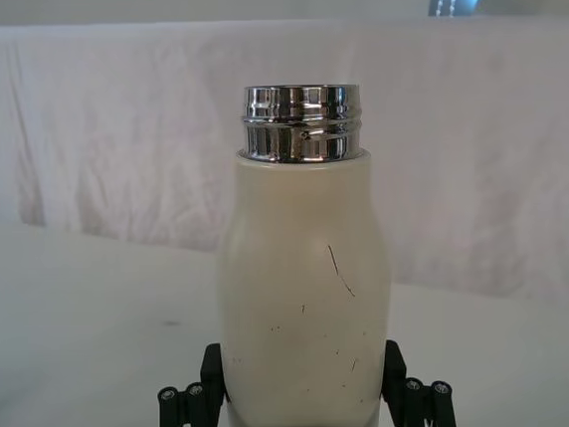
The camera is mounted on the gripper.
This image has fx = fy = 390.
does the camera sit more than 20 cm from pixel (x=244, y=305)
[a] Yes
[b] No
[b]
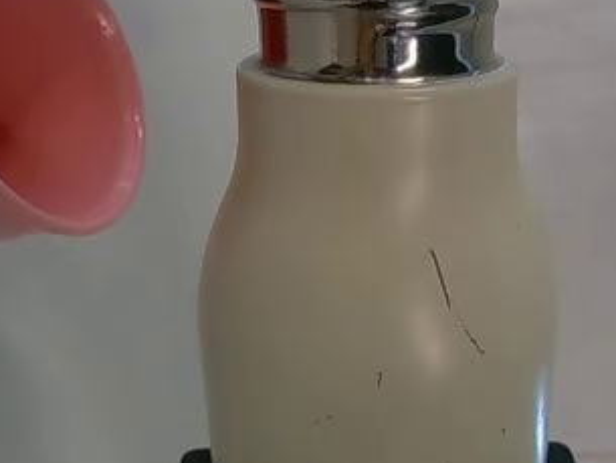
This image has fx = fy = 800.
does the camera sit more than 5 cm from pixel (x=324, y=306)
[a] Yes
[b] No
[a]
